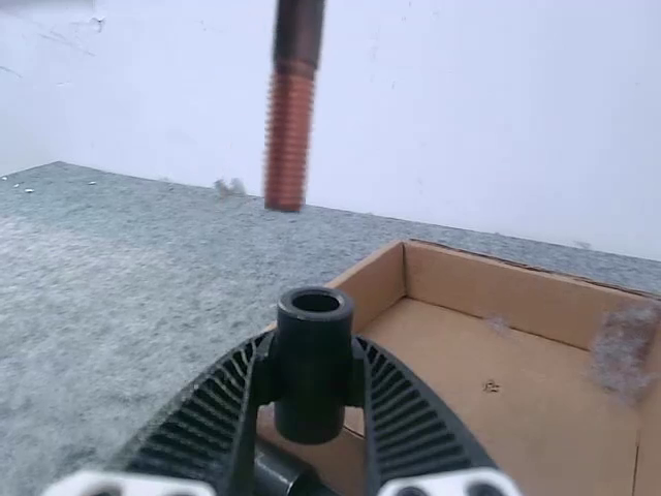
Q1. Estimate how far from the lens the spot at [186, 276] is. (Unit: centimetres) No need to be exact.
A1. Depth: 34 centimetres.

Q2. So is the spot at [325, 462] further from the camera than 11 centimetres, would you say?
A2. yes

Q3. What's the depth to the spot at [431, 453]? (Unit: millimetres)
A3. About 81 millimetres.

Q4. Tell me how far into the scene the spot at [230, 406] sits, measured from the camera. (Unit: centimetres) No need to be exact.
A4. 9 centimetres from the camera.

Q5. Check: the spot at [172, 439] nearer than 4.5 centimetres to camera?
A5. no

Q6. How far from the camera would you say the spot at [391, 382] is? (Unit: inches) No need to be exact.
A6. It's about 4 inches away.

